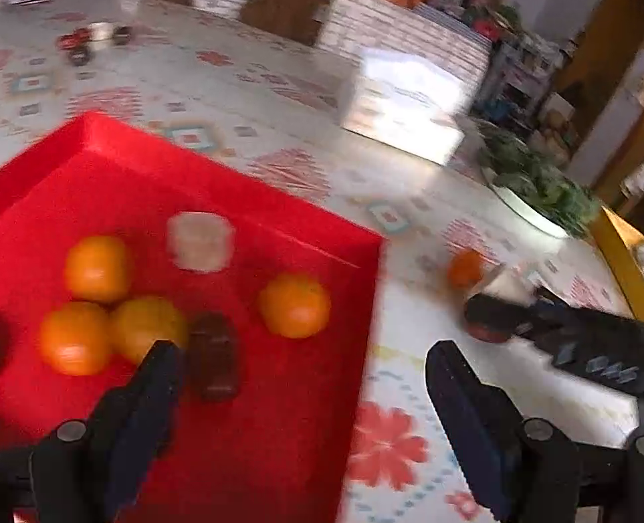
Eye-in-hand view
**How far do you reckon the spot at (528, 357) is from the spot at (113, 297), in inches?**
11.9 inches

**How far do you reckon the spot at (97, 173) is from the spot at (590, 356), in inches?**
12.2 inches

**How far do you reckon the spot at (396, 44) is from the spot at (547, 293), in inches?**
29.6 inches

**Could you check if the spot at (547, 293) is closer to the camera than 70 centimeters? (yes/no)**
yes

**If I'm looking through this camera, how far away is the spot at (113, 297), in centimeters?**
18.0 centimeters

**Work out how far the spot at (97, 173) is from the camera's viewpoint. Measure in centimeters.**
25.5 centimeters

